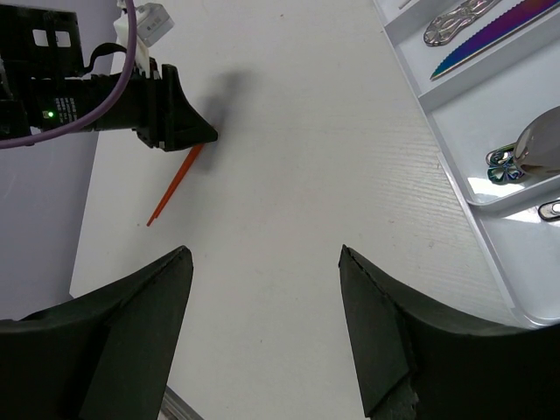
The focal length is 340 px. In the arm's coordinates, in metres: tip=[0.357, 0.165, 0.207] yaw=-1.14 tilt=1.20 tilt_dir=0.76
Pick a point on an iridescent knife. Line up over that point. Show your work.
Iridescent knife: at (490, 39)
Going straight down, the gripper lands at: (415, 269)
Offset right in the picture ≈ 0.076 m
Offset up in the picture ≈ 0.178 m
Picture right, in the arm's axes = (cos(yaw), sin(yaw)) = (cos(-1.14), sin(-1.14)) = (0.418, -0.909)
Picture up, in the arm's axes = (-sin(yaw), cos(yaw)) = (0.909, 0.418)
Move = offset right * picture right + offset up * picture up = 0.076 * (0.418, -0.909) + 0.178 * (0.909, 0.418) = (0.194, 0.005) m
New position = tip + move = (0.357, 0.165) + (0.194, 0.005) = (0.551, 0.170) m
Distance to move = sqrt(0.194^2 + 0.005^2) = 0.194 m
Lined up before the move (within 0.02 m)? 0.194 >= 0.02, so no
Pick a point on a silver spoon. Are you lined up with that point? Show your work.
Silver spoon: at (538, 144)
Going straight down, the gripper lands at: (415, 269)
Offset right in the picture ≈ 0.097 m
Offset up in the picture ≈ 0.072 m
Picture right, in the arm's axes = (cos(yaw), sin(yaw)) = (cos(-1.14), sin(-1.14)) = (0.418, -0.909)
Picture up, in the arm's axes = (-sin(yaw), cos(yaw)) = (0.909, 0.418)
Move = offset right * picture right + offset up * picture up = 0.097 * (0.418, -0.909) + 0.072 * (0.909, 0.418) = (0.106, -0.058) m
New position = tip + move = (0.357, 0.165) + (0.106, -0.058) = (0.463, 0.107) m
Distance to move = sqrt(0.106^2 + (-0.058)^2) = 0.121 m
Lined up (within 0.02 m)? 0.121 >= 0.02, so no
